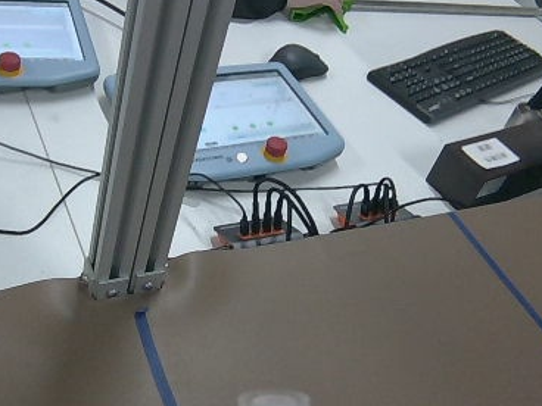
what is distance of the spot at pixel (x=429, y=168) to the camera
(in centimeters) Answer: ~104.9 centimeters
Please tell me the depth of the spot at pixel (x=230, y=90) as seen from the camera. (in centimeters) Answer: ~100.8 centimeters
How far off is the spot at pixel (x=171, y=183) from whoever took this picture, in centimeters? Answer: ~52.1 centimeters
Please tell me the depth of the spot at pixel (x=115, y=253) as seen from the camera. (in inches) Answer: ~21.6 inches
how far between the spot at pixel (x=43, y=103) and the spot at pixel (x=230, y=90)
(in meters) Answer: ~0.269 meters
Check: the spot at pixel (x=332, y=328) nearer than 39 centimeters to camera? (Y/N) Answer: N
